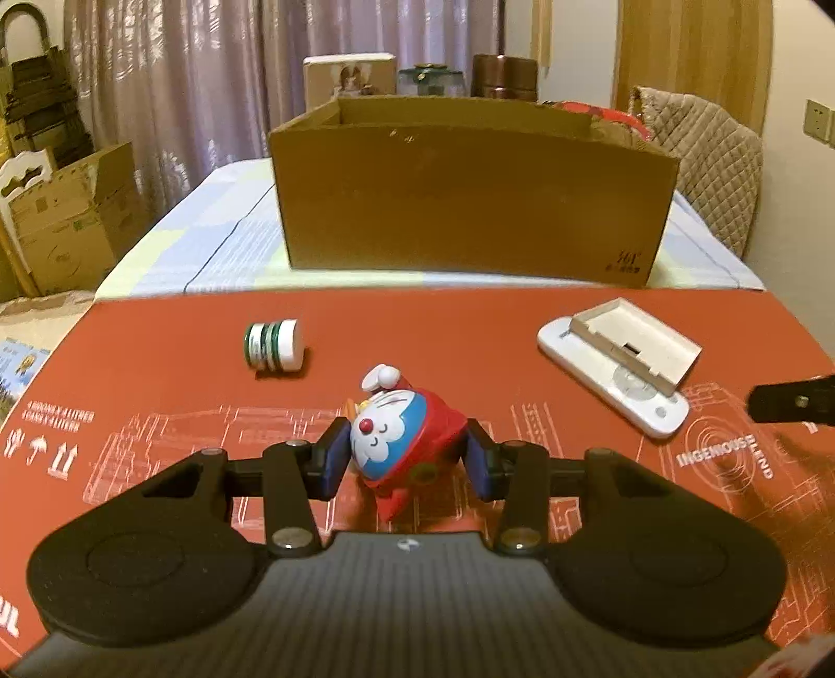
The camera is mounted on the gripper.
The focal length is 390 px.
What translation vector, in m, points from the camera to the toy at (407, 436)? Axes: x right, y down, z forward. -> (0.000, 0.036, 0.132)
Assuming the axes x right, y down, z forward, what is the location of the white remote in m relative to the camera? -> (0.147, 0.049, 0.191)
